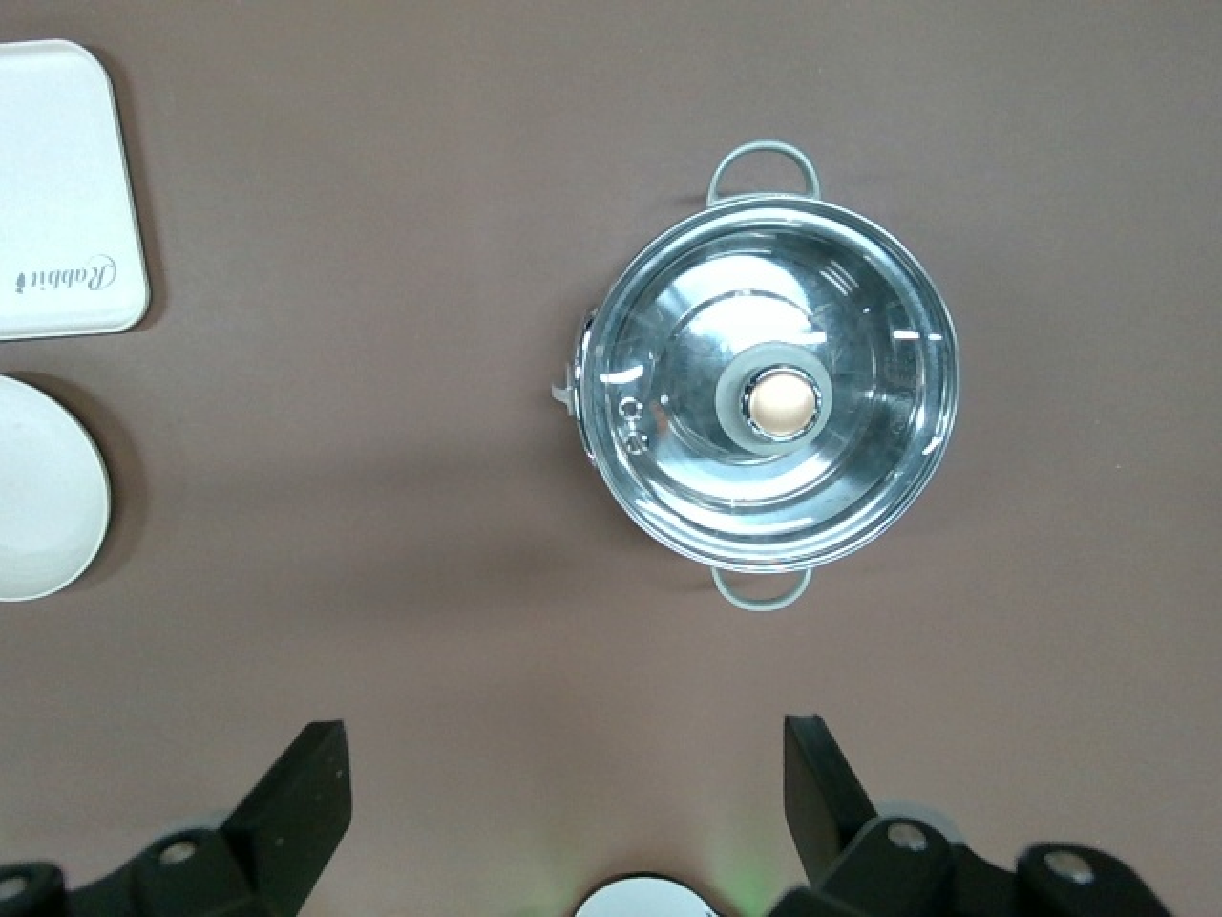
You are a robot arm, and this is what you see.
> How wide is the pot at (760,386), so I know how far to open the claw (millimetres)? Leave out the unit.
240
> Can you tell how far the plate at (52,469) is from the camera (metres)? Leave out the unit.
0.629
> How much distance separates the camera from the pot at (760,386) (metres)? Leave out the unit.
0.423
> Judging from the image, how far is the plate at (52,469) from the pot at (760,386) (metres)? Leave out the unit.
0.605
